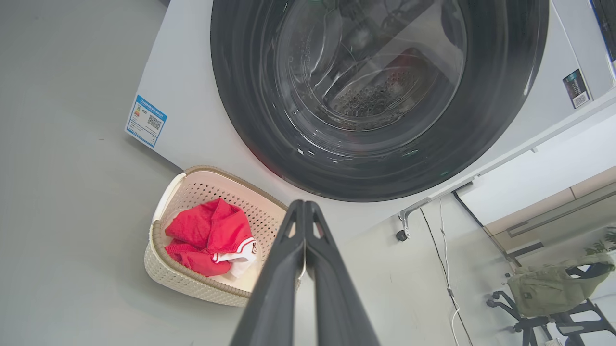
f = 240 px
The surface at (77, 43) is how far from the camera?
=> 550 mm
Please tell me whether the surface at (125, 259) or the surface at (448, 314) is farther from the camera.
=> the surface at (448, 314)
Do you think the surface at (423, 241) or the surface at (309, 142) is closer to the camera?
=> the surface at (309, 142)
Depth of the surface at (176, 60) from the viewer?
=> 384 mm
